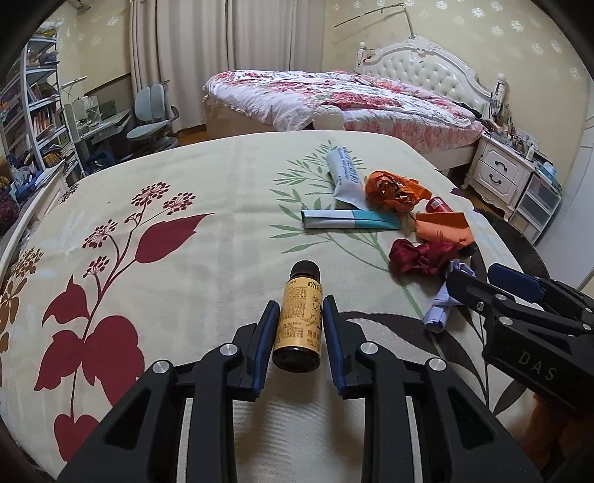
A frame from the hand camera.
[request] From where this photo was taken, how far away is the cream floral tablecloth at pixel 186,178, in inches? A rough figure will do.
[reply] 11
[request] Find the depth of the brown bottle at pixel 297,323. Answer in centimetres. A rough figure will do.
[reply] 11
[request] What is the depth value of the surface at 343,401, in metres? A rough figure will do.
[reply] 0.10
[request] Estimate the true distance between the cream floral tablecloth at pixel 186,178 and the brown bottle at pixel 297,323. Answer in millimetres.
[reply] 256
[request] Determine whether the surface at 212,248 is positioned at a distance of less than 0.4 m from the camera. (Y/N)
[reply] Y
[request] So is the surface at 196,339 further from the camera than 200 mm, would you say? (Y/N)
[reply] N
